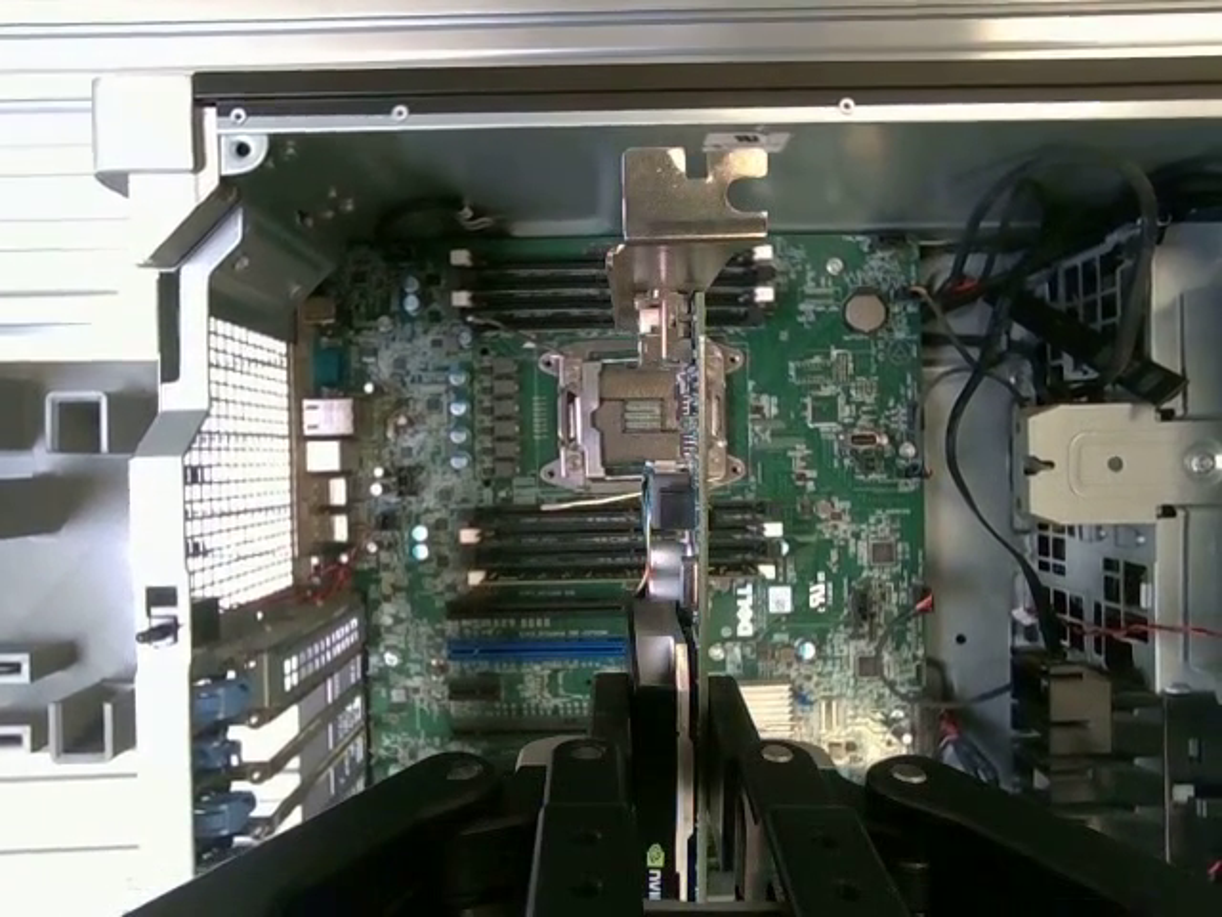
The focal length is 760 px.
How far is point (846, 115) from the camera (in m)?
0.23
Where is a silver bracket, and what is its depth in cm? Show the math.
Pixel: (1096, 463)
Opposite edges: (1116, 404), (1119, 522)
Apparent size = √((1119 - 1116)² + (522 - 404)²) = 118 px
Physical size ≈ 4.8 cm
Depth = focal length × physical size / apparent size = 760 × 4.8 / 118 = 30.9 cm
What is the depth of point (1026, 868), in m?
0.09
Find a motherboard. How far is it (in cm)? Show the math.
Pixel: (499, 430)
Opposite edges: (314, 506), (921, 504)
Apparent size = √((921 - 314)² + (506 - 504)²) = 607 px
Physical size ≈ 30.2 cm
Depth = focal length × physical size / apparent size = 760 × 30.2 / 607 = 37.8 cm
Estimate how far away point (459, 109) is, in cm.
23.0
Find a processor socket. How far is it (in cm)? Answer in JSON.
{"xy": [625, 415], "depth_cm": 37.7}
